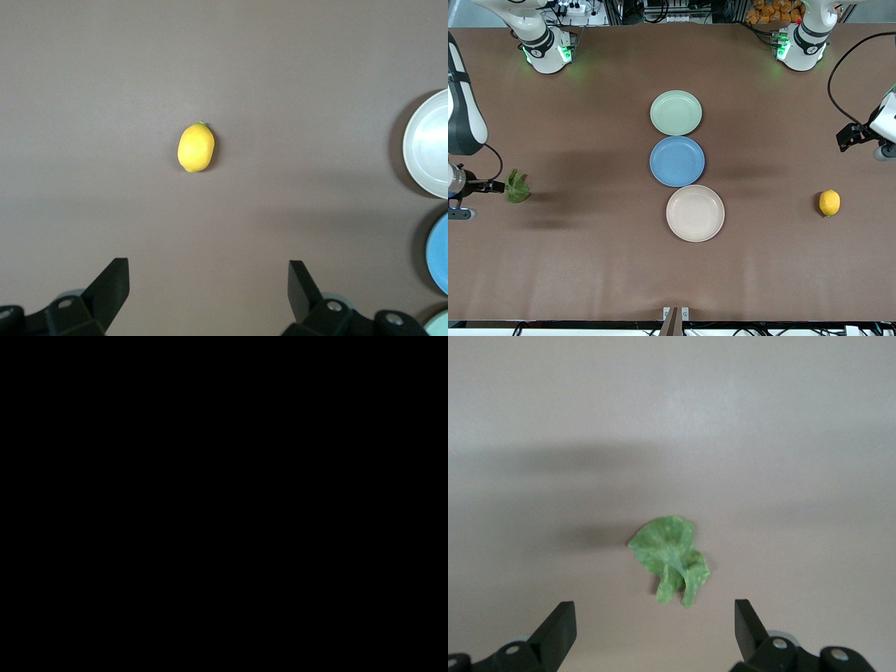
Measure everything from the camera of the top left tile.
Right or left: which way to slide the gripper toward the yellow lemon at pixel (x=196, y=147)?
My answer: left.
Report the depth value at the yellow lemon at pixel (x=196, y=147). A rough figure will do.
Its depth is about 47 cm.
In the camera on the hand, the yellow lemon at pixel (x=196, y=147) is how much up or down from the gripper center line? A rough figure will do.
Go 8 cm up.
